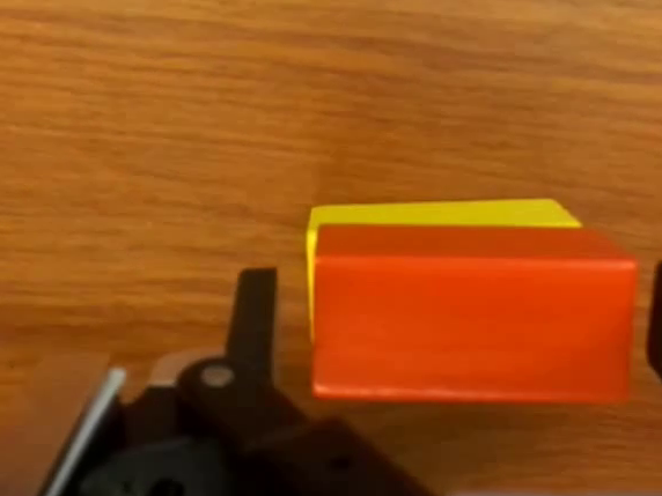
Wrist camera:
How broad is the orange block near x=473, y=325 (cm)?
approximately 3.3 cm

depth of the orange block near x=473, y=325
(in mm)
approximately 146 mm

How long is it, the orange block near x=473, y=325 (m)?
approximately 0.055 m

